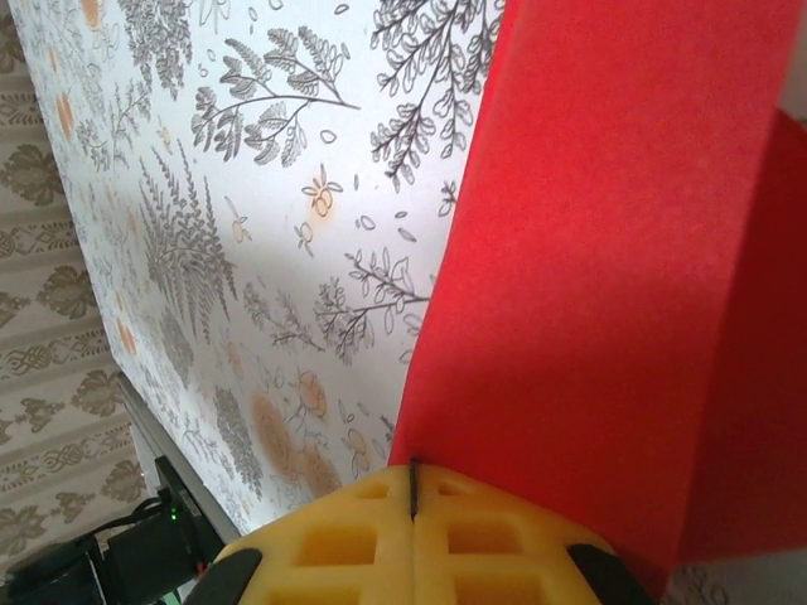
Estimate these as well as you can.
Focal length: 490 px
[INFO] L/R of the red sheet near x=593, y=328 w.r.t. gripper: right
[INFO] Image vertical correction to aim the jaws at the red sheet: up
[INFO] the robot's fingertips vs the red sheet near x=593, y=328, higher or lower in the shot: lower
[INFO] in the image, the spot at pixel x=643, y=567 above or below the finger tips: below
